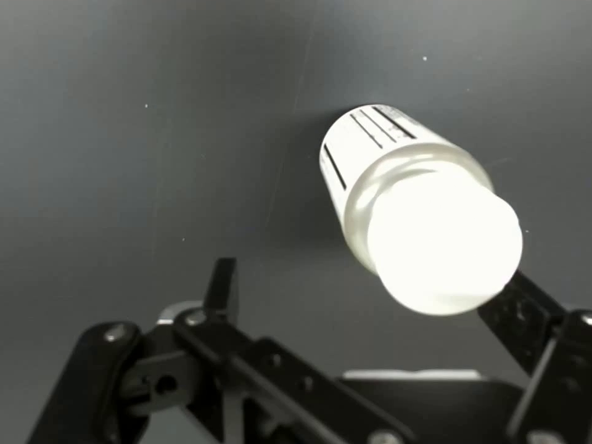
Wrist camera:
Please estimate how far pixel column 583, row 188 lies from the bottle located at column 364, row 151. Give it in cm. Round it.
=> ~15 cm
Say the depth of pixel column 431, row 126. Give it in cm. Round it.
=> ~22 cm
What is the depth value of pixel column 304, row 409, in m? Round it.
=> ~0.08 m
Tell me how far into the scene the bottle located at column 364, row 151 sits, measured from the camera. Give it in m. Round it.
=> ~0.16 m
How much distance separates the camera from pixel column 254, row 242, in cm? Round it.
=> ~24 cm
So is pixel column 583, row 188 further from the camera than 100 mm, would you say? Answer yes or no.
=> Yes
